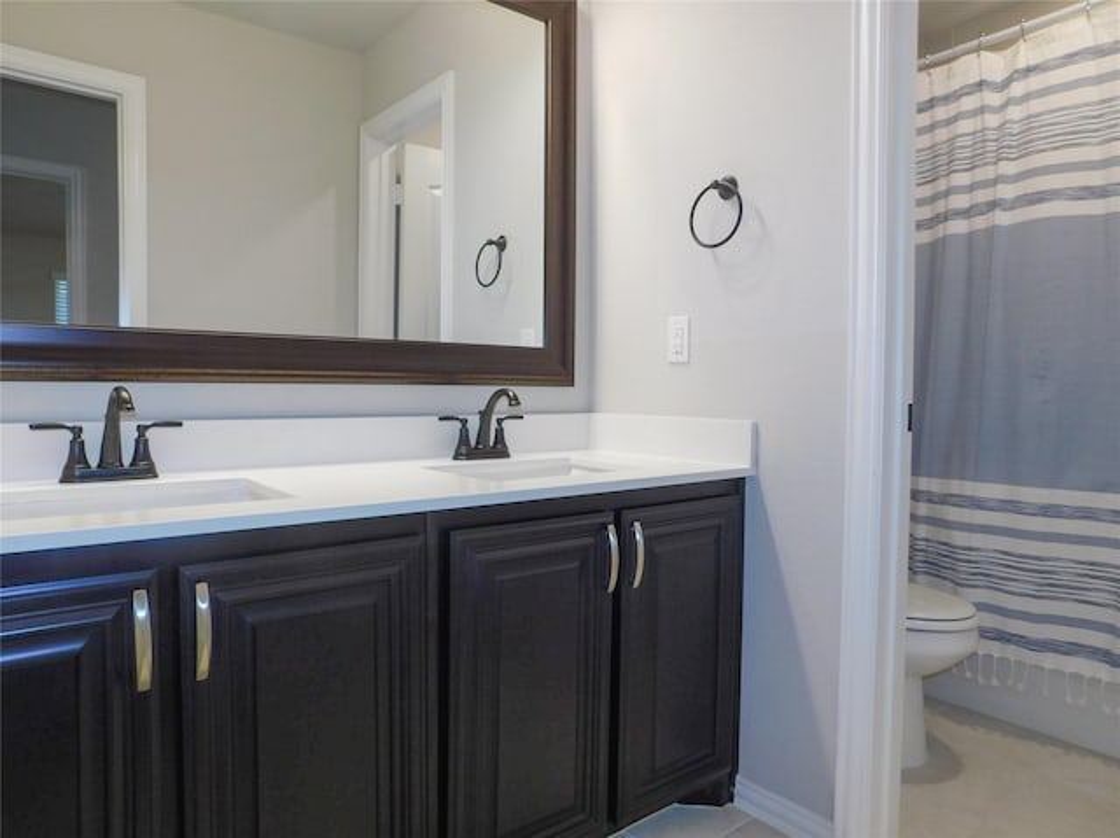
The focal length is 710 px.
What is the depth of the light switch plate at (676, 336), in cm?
184.5
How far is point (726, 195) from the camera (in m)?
1.709
